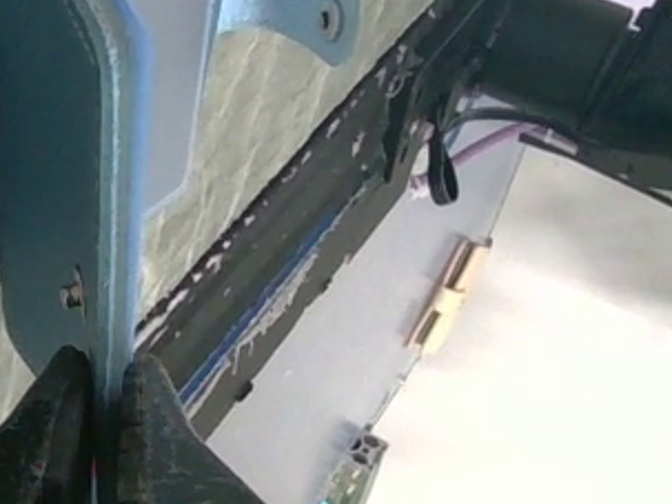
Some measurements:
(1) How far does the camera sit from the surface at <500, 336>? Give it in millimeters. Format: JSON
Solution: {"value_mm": 1104}
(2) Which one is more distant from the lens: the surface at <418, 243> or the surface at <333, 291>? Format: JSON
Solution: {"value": "surface at <418, 243>"}
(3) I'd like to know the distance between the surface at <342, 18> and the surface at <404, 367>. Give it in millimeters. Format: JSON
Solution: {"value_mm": 730}
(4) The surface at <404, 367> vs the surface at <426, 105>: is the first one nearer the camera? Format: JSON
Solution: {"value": false}
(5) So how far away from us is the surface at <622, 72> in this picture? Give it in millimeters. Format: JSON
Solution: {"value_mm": 465}
